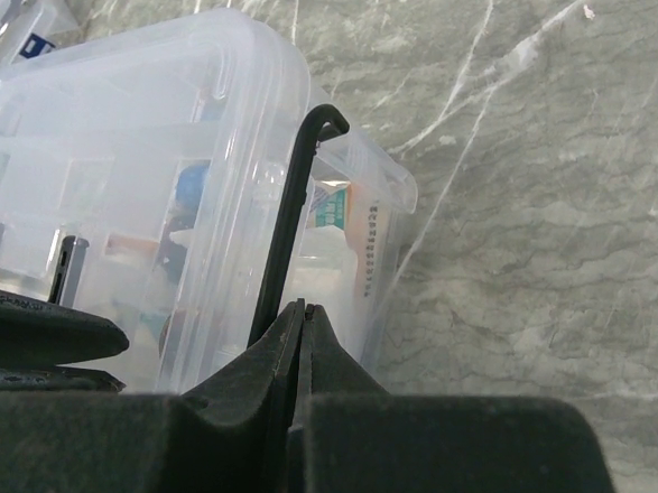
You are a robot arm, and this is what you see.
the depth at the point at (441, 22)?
27.1cm
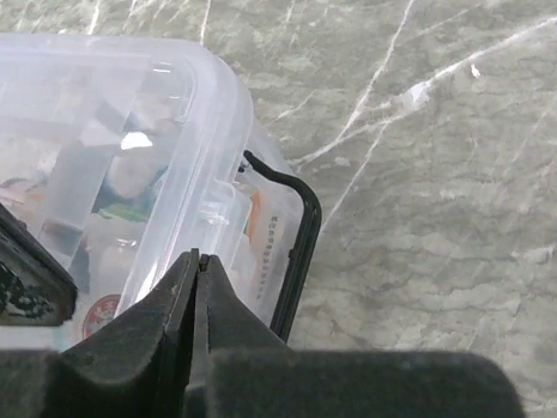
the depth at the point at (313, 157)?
30.6cm
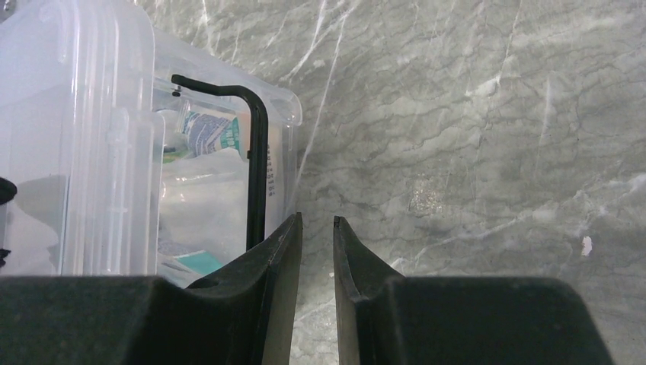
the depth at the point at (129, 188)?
11.2cm
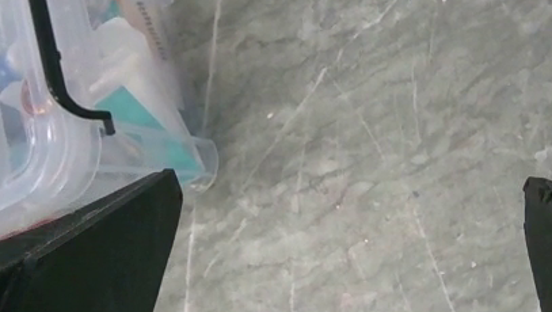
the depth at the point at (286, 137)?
36.8cm
